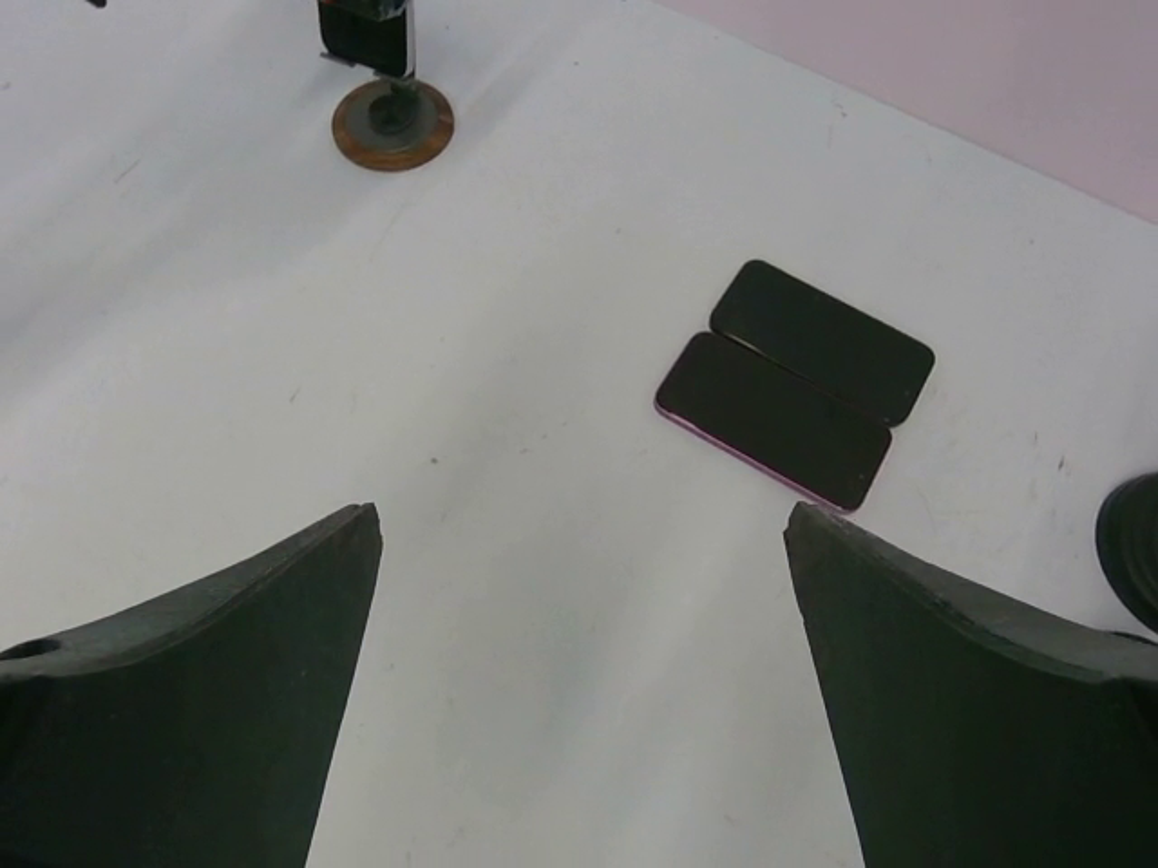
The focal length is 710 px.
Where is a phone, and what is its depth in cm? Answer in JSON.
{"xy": [726, 393], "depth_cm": 45.8}
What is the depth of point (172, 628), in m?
0.08
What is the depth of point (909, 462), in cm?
45.1
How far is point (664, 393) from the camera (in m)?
0.46
